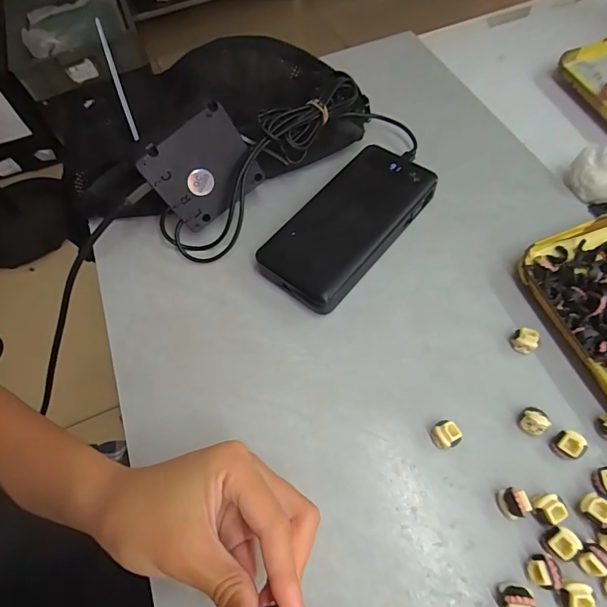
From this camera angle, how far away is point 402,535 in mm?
243

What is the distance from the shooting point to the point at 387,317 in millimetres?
310

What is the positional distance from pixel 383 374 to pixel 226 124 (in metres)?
0.215

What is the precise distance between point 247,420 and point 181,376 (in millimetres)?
60

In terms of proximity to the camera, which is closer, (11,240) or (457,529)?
(457,529)

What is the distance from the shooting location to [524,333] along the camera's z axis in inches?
11.25

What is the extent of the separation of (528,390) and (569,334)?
4.8 centimetres

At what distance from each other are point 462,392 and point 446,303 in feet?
0.229

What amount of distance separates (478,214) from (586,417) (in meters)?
0.178

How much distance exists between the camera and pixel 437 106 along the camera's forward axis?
16.69 inches

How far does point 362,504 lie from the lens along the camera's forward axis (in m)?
0.253

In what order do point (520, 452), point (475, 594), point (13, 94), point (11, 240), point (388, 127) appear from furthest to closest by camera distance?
1. point (11, 240)
2. point (13, 94)
3. point (388, 127)
4. point (520, 452)
5. point (475, 594)

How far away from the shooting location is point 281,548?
0.606 ft

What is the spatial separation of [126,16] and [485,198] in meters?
1.818

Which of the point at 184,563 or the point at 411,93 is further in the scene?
the point at 411,93

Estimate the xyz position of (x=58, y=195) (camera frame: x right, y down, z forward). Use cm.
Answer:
(-85.9, -37.9, 145.1)

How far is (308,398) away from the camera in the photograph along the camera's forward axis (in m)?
0.285

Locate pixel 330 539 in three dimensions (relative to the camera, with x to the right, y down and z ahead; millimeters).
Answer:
(16, 140, 246)

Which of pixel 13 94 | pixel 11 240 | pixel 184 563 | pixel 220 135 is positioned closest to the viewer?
pixel 184 563

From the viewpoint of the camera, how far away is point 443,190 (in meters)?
0.369

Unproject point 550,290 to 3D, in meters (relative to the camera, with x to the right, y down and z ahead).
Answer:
(0.180, -0.010, 0.302)

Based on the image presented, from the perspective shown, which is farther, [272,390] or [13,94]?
[13,94]

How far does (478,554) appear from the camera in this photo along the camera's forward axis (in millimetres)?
235
